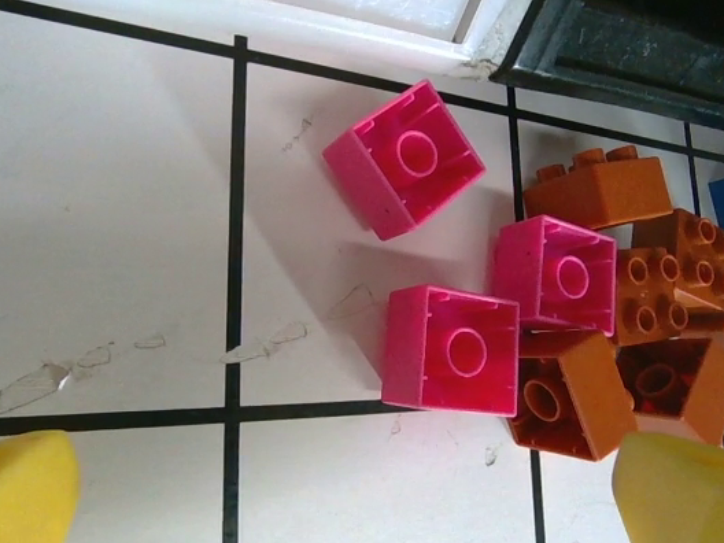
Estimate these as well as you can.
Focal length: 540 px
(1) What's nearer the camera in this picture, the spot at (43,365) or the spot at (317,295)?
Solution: the spot at (43,365)
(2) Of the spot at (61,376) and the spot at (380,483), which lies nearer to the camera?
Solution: the spot at (61,376)
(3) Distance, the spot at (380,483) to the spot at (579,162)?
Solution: 4.6 in
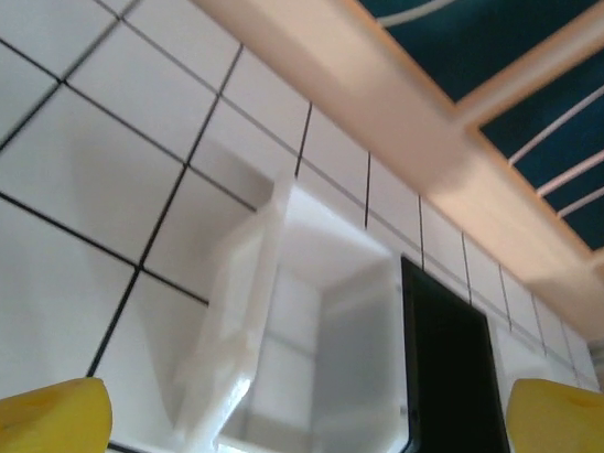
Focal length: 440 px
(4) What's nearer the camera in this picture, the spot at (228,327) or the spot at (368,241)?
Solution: the spot at (228,327)
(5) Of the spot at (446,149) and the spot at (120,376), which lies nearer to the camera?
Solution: the spot at (120,376)
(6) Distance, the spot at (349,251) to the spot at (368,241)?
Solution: 0.7 in
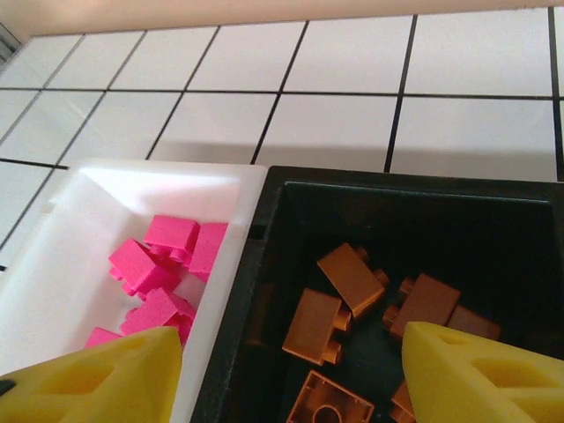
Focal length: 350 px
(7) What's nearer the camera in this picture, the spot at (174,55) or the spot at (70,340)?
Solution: the spot at (70,340)
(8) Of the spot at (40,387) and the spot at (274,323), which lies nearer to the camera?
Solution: the spot at (40,387)
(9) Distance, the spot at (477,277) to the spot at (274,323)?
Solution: 4.4 in
